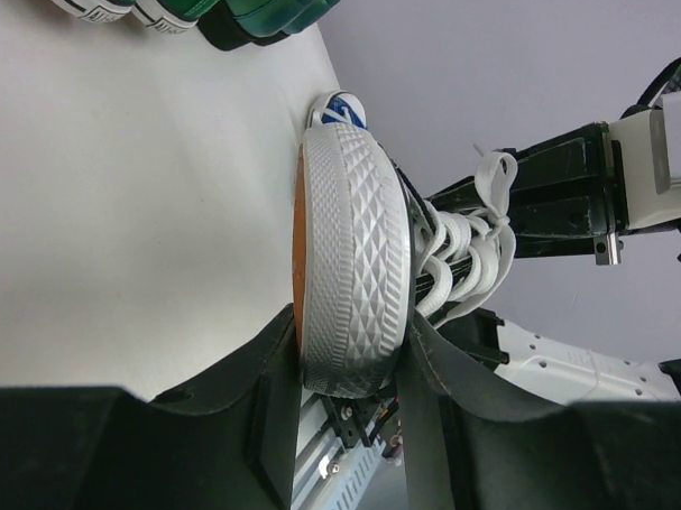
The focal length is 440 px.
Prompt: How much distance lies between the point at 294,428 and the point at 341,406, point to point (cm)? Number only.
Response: 32.0

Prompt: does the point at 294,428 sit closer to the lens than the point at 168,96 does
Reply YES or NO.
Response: YES

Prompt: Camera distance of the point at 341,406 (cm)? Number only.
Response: 42.5

